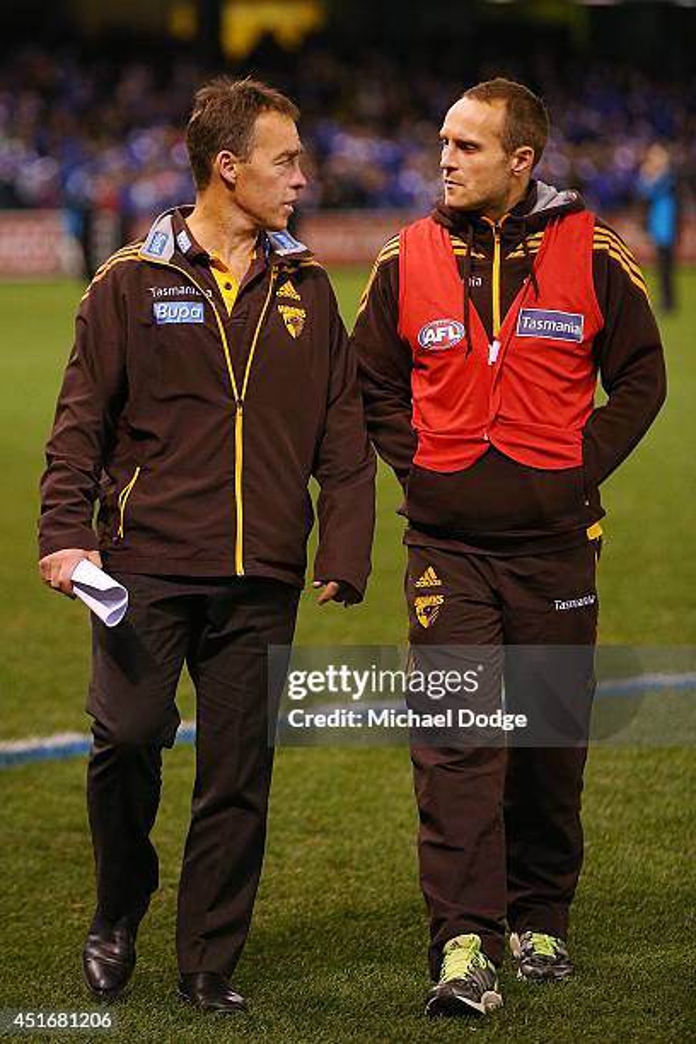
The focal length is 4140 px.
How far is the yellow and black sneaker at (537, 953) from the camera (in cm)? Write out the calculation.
Edges: (512, 956), (570, 956)
Actual span parallel to the image plane ≈ 14.2 cm
Apparent span = 570 - 512 = 58 px
Depth = focal length · actual span / apparent span = 4140 · 14.2 / 58 = 1013.6 cm
